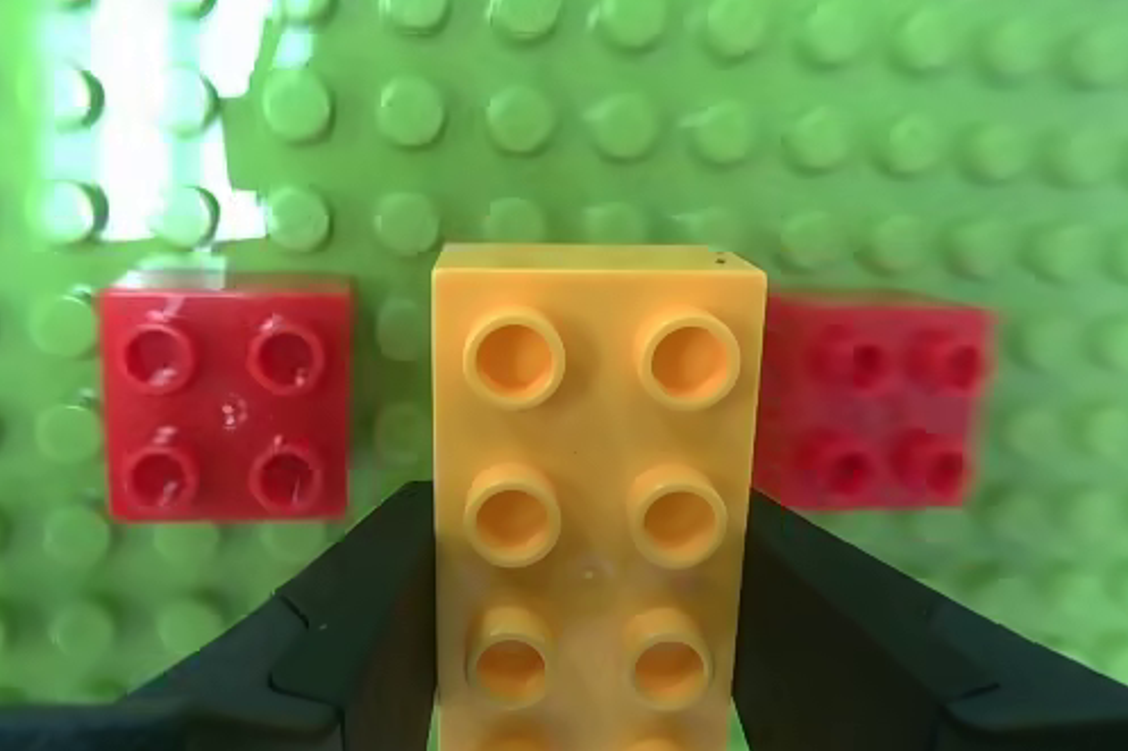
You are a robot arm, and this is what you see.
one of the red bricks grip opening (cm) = 3.2
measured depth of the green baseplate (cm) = 13.8
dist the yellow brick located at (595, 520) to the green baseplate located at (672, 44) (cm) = 8.1
